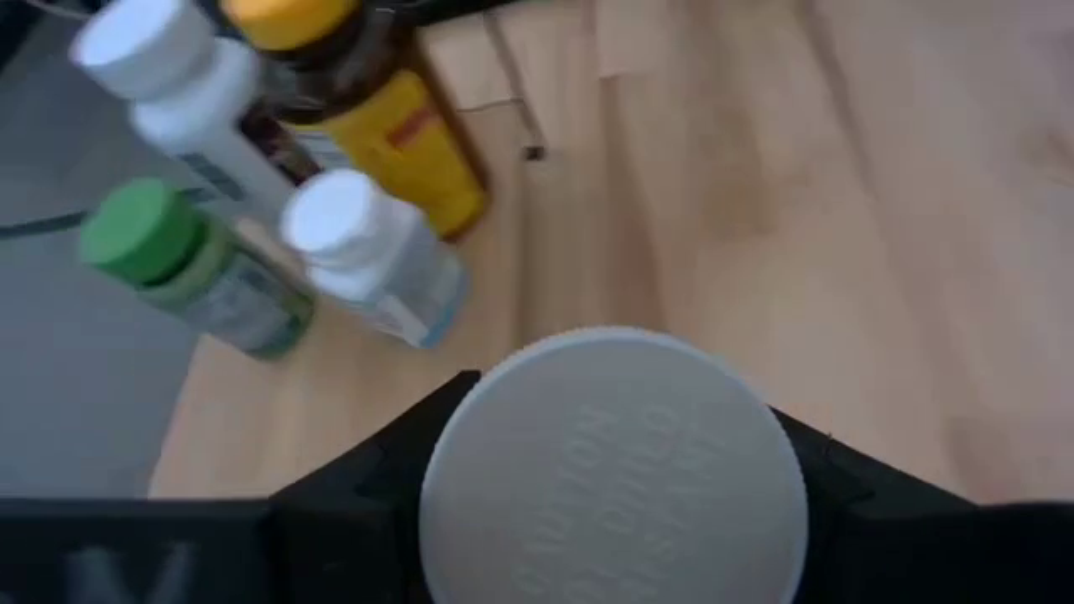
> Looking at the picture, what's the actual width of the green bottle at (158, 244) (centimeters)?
4.4 cm
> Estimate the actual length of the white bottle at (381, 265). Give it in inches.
3.5 in
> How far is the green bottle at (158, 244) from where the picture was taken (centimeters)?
21.7 cm
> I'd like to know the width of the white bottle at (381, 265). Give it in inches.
1.9 in
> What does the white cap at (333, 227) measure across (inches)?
1.5 in
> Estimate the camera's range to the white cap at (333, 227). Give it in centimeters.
20.2 cm
